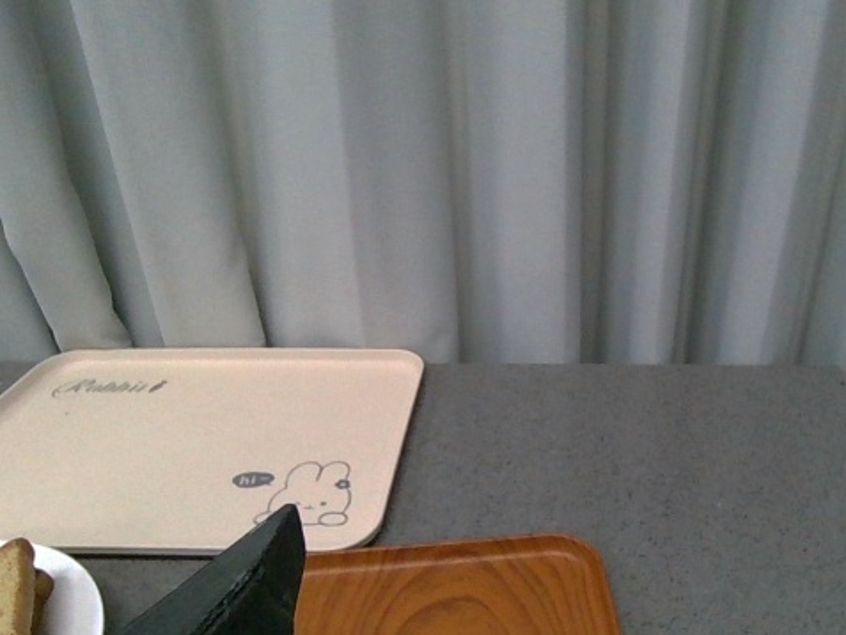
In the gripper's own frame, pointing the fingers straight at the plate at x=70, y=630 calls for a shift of 27.0 centimetres to the left and 26.7 centimetres down.
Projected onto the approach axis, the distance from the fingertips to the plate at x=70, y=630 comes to 19.6 centimetres.
